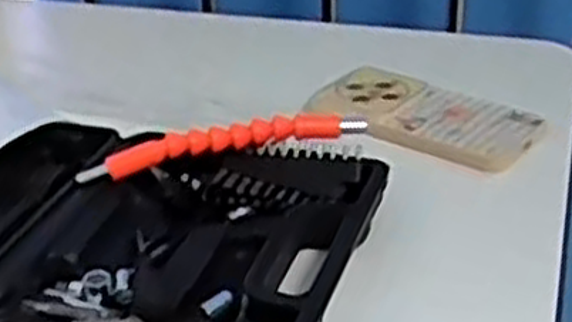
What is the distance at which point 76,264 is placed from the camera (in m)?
0.543

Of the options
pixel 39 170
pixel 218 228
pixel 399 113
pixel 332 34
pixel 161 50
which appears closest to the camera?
pixel 218 228

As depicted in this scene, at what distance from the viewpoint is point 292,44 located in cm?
94.5

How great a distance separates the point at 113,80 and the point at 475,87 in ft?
1.232

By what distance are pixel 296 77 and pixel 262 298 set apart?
1.693ft

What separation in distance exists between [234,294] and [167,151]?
12.4cm

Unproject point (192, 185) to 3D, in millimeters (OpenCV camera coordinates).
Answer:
(-57, 16, 631)

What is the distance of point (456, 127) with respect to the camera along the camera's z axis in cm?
69.2

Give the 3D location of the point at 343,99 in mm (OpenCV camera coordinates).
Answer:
(42, -44, 736)

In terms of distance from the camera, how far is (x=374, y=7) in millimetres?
1201

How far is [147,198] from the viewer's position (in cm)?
60.2

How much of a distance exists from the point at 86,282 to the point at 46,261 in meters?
0.026

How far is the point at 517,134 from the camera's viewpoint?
2.229 ft

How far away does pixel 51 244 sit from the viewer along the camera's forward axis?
1.794 ft

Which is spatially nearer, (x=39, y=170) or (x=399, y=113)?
(x=39, y=170)

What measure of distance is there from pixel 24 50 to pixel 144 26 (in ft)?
0.551

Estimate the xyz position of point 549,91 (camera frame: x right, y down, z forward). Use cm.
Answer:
(24.3, -6.4, 92.9)

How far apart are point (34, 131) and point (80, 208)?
11.9cm

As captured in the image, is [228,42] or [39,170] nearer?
[39,170]

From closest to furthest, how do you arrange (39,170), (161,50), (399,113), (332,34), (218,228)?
(218,228) → (39,170) → (399,113) → (332,34) → (161,50)

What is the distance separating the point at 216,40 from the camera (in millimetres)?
978

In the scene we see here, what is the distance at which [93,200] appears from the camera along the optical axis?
0.577 meters

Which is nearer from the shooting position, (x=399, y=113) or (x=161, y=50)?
(x=399, y=113)
